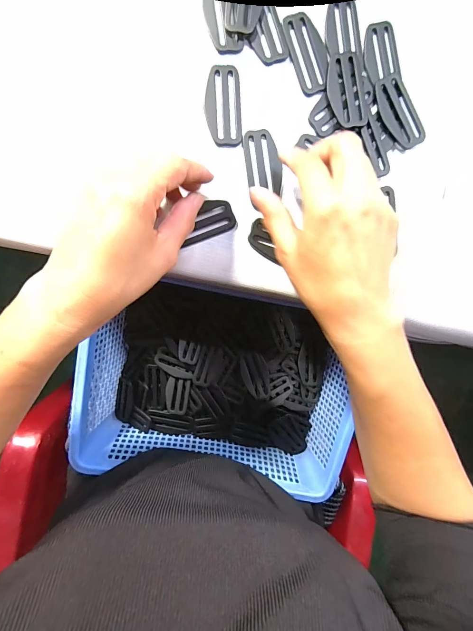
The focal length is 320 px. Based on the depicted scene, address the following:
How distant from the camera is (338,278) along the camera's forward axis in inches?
7.47

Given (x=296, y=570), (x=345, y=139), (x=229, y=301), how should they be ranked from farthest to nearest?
1. (x=229, y=301)
2. (x=345, y=139)
3. (x=296, y=570)

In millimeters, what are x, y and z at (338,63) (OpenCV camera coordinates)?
(81, -200, 250)

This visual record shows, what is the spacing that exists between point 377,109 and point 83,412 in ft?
1.301

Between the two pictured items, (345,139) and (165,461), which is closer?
(345,139)

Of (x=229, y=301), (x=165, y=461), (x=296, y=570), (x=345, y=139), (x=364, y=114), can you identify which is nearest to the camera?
(x=296, y=570)

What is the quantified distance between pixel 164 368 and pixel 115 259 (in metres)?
0.232

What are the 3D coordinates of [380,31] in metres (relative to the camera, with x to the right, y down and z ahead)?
(0.116, -0.229, 0.253)

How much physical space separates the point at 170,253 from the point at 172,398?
0.238 metres

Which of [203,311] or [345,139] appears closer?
[345,139]

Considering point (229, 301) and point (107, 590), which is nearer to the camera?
point (107, 590)

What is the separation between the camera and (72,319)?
0.602 ft

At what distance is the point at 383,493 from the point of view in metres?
0.266

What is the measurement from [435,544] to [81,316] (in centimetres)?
30.2

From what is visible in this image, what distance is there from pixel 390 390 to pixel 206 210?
0.192 m

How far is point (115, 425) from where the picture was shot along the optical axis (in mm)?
410

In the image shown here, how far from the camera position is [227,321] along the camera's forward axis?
380 millimetres

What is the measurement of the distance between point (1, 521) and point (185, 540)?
12.91 inches

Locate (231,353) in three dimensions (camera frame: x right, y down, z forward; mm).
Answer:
(-6, 47, 388)

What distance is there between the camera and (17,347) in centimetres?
18.7

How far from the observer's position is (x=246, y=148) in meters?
0.253

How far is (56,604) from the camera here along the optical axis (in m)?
0.149

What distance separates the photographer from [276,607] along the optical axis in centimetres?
15.7
